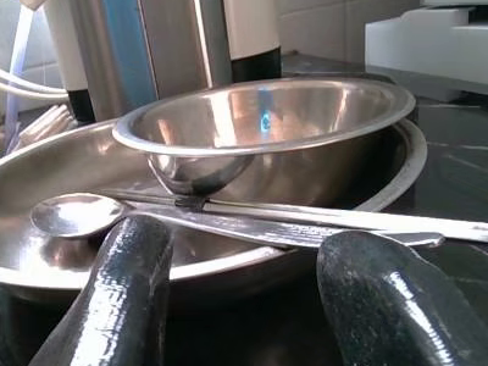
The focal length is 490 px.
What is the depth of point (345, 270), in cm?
8.4
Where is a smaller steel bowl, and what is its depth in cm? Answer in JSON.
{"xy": [244, 121], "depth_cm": 25.1}
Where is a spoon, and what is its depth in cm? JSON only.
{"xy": [79, 215], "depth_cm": 21.5}
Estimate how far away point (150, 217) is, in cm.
9.8
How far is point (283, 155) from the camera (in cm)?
17.2
